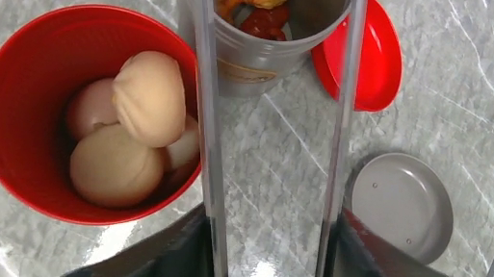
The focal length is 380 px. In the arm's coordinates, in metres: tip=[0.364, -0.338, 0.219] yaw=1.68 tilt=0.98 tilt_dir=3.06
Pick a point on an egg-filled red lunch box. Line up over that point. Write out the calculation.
Egg-filled red lunch box: pixel (12, 123)
Going straight down, the gripper lands at: (225, 198)
Error right in the image ≈ -0.121 m
Error up in the image ≈ 0.040 m
Image right, in the arm's axes = (cos(yaw), sin(yaw)) = (cos(1.68), sin(1.68)) = (-0.109, 0.994)
Image up, in the arm's axes = (-sin(yaw), cos(yaw)) = (-0.994, -0.109)
Move = error right · image right + error up · image up = -0.121 · (-0.109, 0.994) + 0.040 · (-0.994, -0.109) = (-0.027, -0.125) m
Goal = tip + move = (0.364, -0.338) + (-0.027, -0.125) = (0.337, -0.463) m
Length of the move = √((-0.027)² + (-0.125)²) = 0.128 m
Already lined up (within 0.02 m)? 0.128 ≥ 0.02, so no
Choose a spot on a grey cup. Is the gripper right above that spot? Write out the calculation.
Grey cup: pixel (261, 65)
Going straight down, the gripper lands at: (225, 198)
Error right in the image ≈ 0.008 m
Error up in the image ≈ 0.085 m
Image right, in the arm's axes = (cos(yaw), sin(yaw)) = (cos(1.68), sin(1.68)) = (-0.109, 0.994)
Image up, in the arm's axes = (-sin(yaw), cos(yaw)) = (-0.994, -0.109)
Move = error right · image right + error up · image up = 0.008 · (-0.109, 0.994) + 0.085 · (-0.994, -0.109) = (-0.085, -0.001) m
Goal = tip + move = (0.364, -0.338) + (-0.085, -0.001) = (0.279, -0.339) m
Length of the move = √((-0.085)² + (-0.001)²) = 0.085 m
Lined up (within 0.02 m)? 0.085 ≥ 0.02, so no
